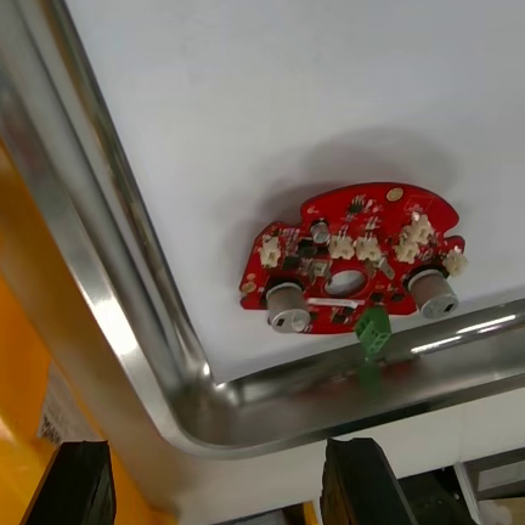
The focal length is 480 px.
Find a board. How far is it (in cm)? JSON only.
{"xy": [355, 261], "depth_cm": 19.6}
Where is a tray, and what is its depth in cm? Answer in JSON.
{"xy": [74, 231], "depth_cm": 15.2}
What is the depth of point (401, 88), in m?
0.17
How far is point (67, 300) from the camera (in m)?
0.20
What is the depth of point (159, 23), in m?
0.15
